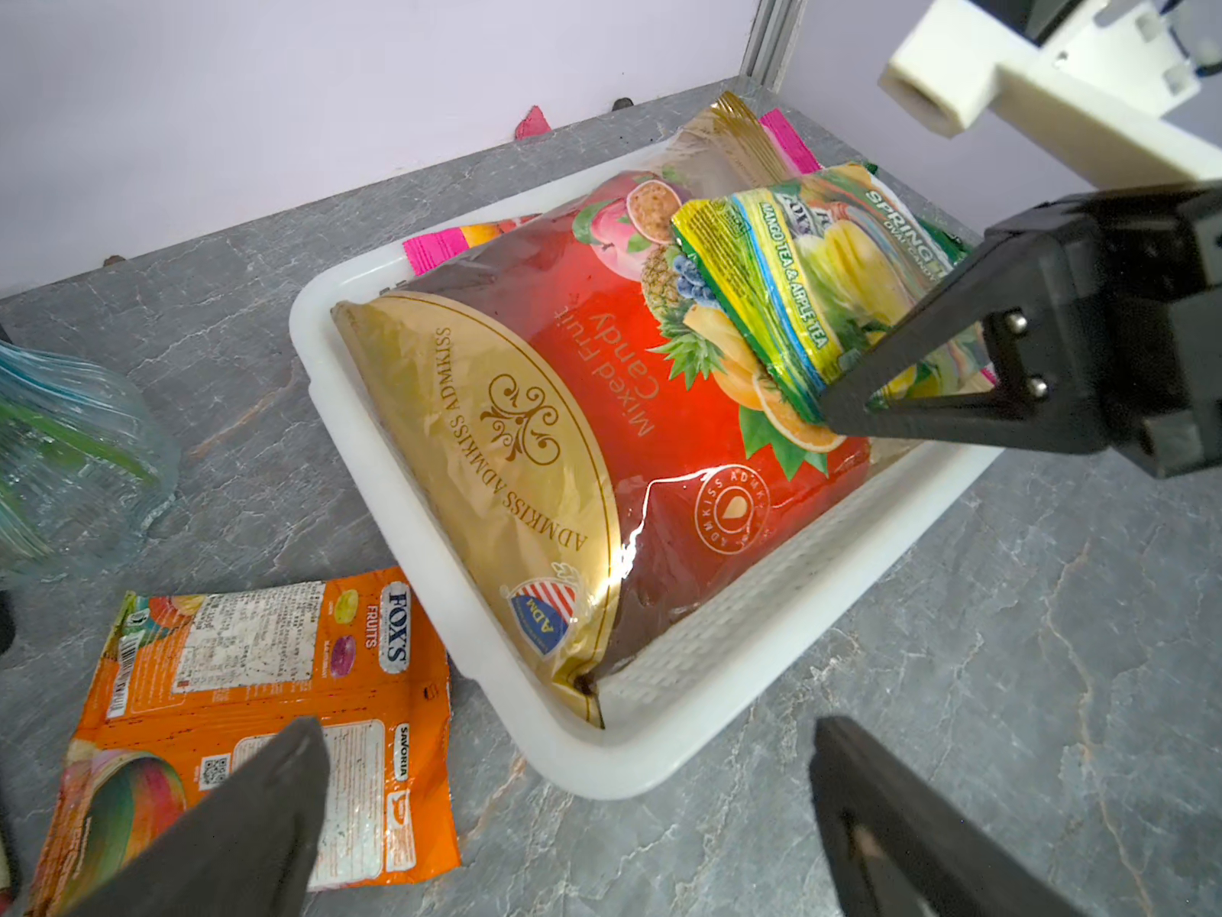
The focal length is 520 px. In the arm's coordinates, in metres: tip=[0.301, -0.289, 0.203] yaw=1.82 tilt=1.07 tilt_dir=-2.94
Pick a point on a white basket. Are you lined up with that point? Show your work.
White basket: pixel (410, 507)
Where the gripper would land if it went straight down: (542, 778)
Error right in the picture ~ -0.055 m
Error up in the picture ~ 0.088 m
Picture right, in the arm's axes = (cos(yaw), sin(yaw)) = (cos(1.82), sin(1.82)) = (-0.247, 0.969)
Picture up, in the arm's axes = (-sin(yaw), cos(yaw)) = (-0.969, -0.247)
Move = error right * picture right + error up * picture up = -0.055 * (-0.247, 0.969) + 0.088 * (-0.969, -0.247) = (-0.072, -0.075) m
Goal = tip + move = (0.301, -0.289) + (-0.072, -0.075) = (0.229, -0.364) m
Distance to move = sqrt((-0.072)**2 + (-0.075)**2) = 0.104 m
Lined up (within 0.02 m)? 0.104 >= 0.02, so no
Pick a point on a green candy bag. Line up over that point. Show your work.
Green candy bag: pixel (816, 270)
Where the gripper would land if it went straight down: (542, 778)
Error right in the picture ~ 0.112 m
Error up in the picture ~ 0.174 m
Picture right, in the arm's axes = (cos(yaw), sin(yaw)) = (cos(1.82), sin(1.82)) = (-0.247, 0.969)
Picture up, in the arm's axes = (-sin(yaw), cos(yaw)) = (-0.969, -0.247)
Move = error right * picture right + error up * picture up = 0.112 * (-0.247, 0.969) + 0.174 * (-0.969, -0.247) = (-0.196, 0.066) m
Goal = tip + move = (0.301, -0.289) + (-0.196, 0.066) = (0.105, -0.223) m
Distance to move = sqrt((-0.196)**2 + 0.066**2) = 0.207 m
Lined up to begin with (within 0.02 m)? 0.207 >= 0.02, so no
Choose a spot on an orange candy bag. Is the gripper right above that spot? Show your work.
Orange candy bag: pixel (266, 675)
Where the gripper would land if it went straight down: (542, 778)
Error right in the picture ~ -0.128 m
Error up in the picture ~ 0.044 m
Picture right, in the arm's axes = (cos(yaw), sin(yaw)) = (cos(1.82), sin(1.82)) = (-0.247, 0.969)
Picture up, in the arm's axes = (-sin(yaw), cos(yaw)) = (-0.969, -0.247)
Move = error right * picture right + error up * picture up = -0.128 * (-0.247, 0.969) + 0.044 * (-0.969, -0.247) = (-0.011, -0.135) m
Goal = tip + move = (0.301, -0.289) + (-0.011, -0.135) = (0.290, -0.424) m
Distance to move = sqrt((-0.011)**2 + (-0.135)**2) = 0.135 m
Lined up (within 0.02 m)? 0.135 >= 0.02, so no
